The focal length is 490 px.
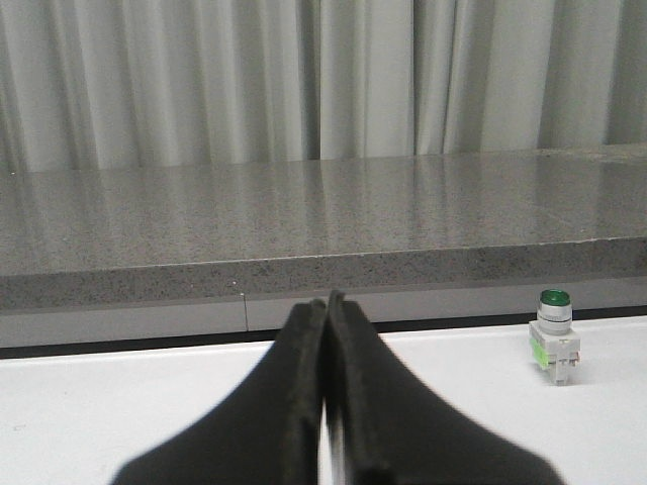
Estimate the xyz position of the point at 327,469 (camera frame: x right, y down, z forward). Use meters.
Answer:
(0.002, 0.146, 0.293)

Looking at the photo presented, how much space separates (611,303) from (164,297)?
0.486 m

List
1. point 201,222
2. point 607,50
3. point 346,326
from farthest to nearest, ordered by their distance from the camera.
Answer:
1. point 607,50
2. point 201,222
3. point 346,326

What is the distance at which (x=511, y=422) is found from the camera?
1.324 feet

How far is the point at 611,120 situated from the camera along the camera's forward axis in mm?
1165

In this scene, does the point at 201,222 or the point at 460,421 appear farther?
the point at 201,222

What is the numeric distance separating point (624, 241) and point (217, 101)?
84.0 cm

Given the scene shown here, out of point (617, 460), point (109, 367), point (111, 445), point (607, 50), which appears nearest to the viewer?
point (617, 460)

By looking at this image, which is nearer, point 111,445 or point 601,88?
point 111,445

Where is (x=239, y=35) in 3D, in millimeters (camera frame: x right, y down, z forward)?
(-178, -385, 1042)

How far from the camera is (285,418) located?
0.230ft

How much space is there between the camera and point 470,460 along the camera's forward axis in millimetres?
60

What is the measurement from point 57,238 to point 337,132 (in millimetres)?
654

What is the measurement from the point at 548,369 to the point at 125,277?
41.6 cm

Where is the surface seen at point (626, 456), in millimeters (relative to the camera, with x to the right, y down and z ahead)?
(219, 172, 361)

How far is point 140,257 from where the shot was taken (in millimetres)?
540

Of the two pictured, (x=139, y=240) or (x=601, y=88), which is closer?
(x=139, y=240)

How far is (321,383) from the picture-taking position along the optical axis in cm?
9.6

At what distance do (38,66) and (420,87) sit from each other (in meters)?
0.817

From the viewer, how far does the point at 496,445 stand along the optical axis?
0.207 feet

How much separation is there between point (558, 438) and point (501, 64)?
921mm

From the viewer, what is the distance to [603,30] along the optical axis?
109.9cm

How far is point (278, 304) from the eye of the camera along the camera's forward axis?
1.752 ft
